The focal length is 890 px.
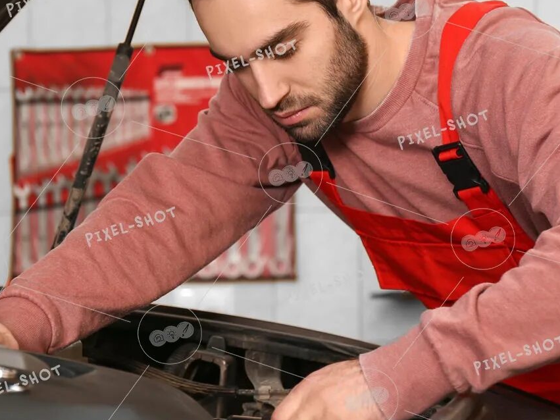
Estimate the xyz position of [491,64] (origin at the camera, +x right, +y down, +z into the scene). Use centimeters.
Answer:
(22, -15, 94)

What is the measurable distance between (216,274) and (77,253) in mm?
1990

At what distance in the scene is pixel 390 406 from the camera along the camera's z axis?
2.48 ft

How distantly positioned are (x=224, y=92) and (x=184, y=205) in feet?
0.59

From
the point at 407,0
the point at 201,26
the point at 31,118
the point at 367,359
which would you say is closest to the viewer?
the point at 367,359

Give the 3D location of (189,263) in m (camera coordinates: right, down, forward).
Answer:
(-0.12, 0.07, 1.16)

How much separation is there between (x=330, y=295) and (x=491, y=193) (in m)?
2.05

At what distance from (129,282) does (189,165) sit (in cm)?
19

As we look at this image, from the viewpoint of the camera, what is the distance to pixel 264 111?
1065mm

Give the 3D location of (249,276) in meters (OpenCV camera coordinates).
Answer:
(-0.10, 0.23, 3.04)

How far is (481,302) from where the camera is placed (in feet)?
2.46

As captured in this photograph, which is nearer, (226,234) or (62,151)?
(226,234)

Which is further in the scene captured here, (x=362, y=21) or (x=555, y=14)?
(x=555, y=14)

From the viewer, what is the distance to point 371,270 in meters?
3.04

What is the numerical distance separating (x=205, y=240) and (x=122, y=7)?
6.50ft

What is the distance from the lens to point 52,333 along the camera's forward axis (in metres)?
0.99

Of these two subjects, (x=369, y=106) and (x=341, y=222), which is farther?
(x=341, y=222)

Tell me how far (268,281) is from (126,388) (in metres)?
2.35

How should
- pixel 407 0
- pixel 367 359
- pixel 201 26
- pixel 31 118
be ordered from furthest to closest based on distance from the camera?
1. pixel 31 118
2. pixel 407 0
3. pixel 201 26
4. pixel 367 359

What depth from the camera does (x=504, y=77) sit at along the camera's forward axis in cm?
92

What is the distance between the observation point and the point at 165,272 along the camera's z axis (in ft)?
3.70

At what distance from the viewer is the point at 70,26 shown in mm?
2977

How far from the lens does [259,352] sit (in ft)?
3.51
